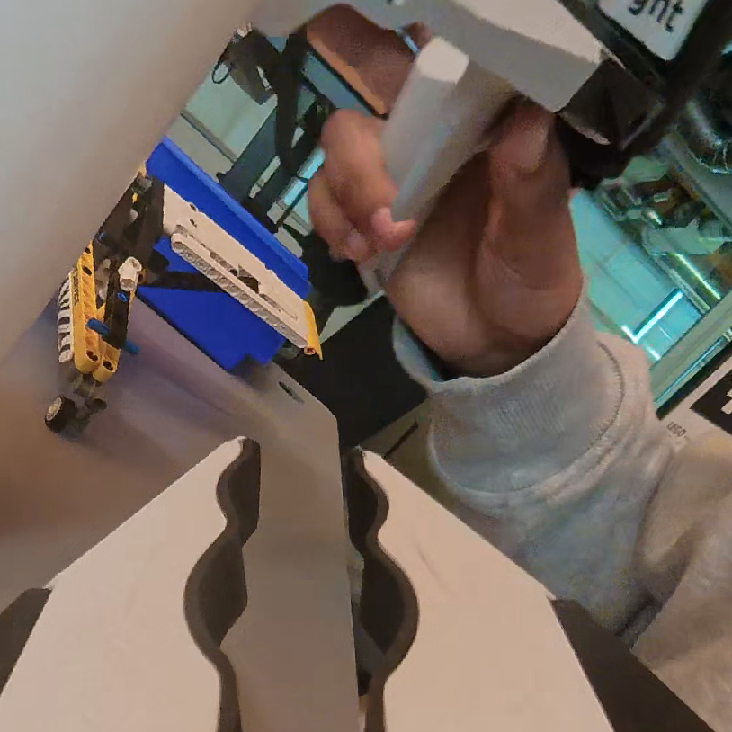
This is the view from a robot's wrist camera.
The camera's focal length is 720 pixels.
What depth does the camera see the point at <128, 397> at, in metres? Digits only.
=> 0.406
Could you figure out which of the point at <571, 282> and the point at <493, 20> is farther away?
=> point at <571, 282>
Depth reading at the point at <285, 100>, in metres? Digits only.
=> 1.860
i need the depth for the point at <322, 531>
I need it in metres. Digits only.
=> 0.454
